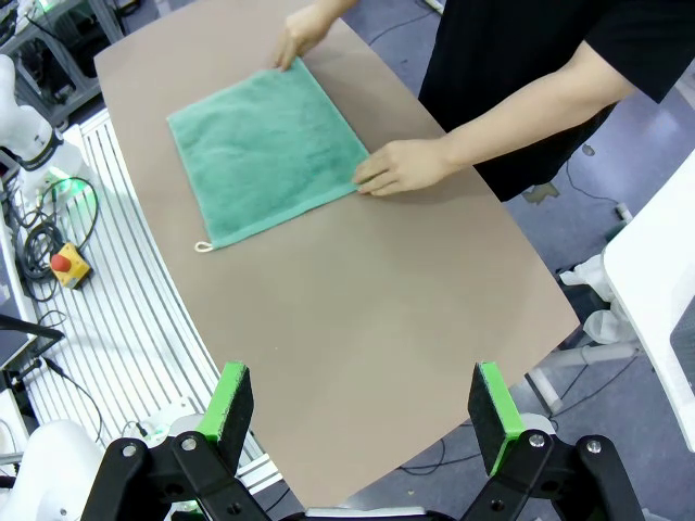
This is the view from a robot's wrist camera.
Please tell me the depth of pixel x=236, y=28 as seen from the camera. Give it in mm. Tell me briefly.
Along the camera's viewing axis, pixel x=236, y=28 is 821 mm out.
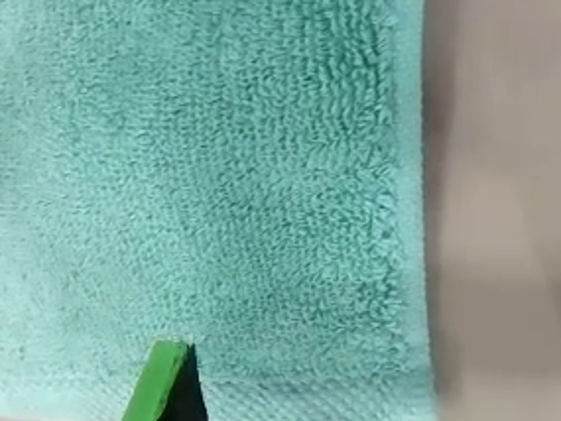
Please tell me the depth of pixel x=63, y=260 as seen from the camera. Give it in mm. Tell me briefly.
Along the camera's viewing axis, pixel x=63, y=260 is 162 mm out.
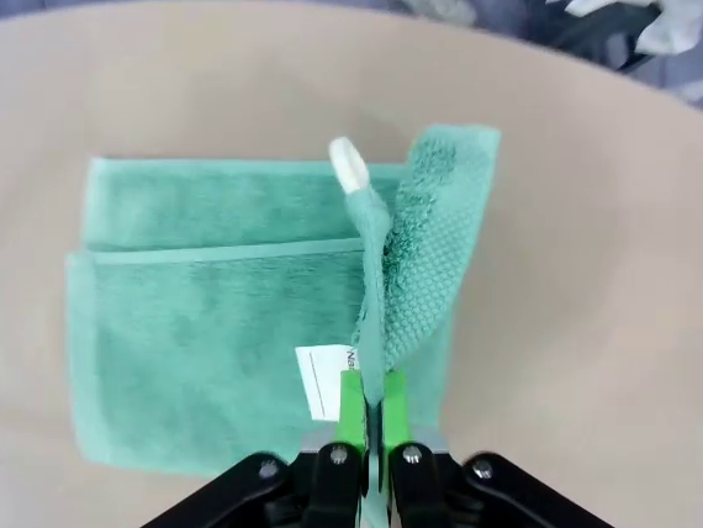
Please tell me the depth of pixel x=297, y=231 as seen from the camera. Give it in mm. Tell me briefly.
Along the camera's viewing axis, pixel x=297, y=231 is 253 mm out.
